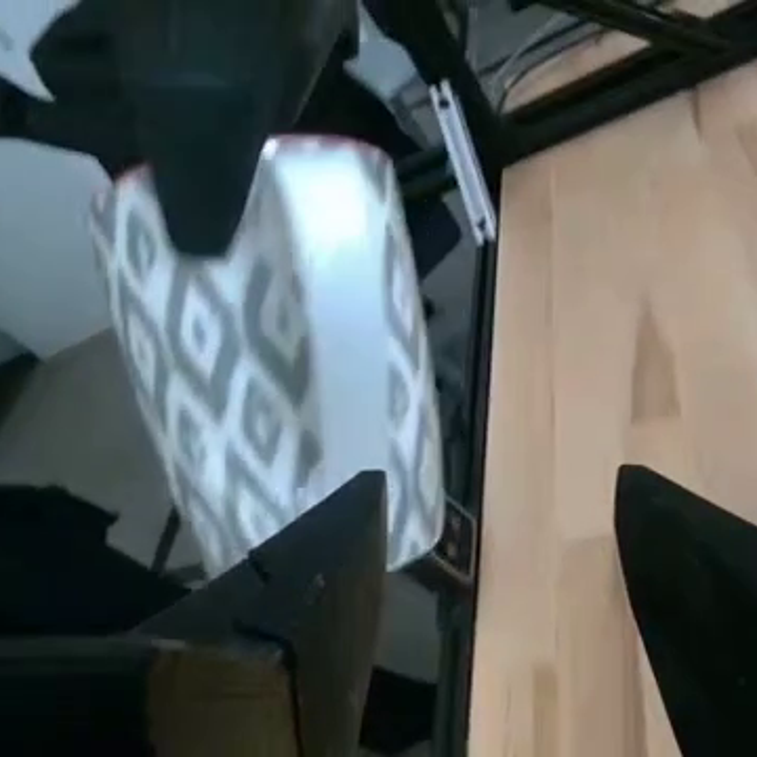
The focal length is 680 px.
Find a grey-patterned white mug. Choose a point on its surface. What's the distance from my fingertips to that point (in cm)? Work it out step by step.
Where the fingertips would meet: at (506, 497), depth: about 10.9 cm
Grey-patterned white mug: at (270, 333), depth: about 14.7 cm
Forward = object depth - fingertip depth = 14.7 - 10.9 = 3.8 cm
Right of the fingertips: about -4.7 cm
Down from the fingertips: about -2.9 cm
Total distance = sqrt(forward^2 + right^2 + down^2) = sqrt(3.8^2 + (-4.7)^2 + (-2.9)^2) = 6.7 cm
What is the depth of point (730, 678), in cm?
7.1
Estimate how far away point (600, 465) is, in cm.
41.9
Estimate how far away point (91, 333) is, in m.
3.365
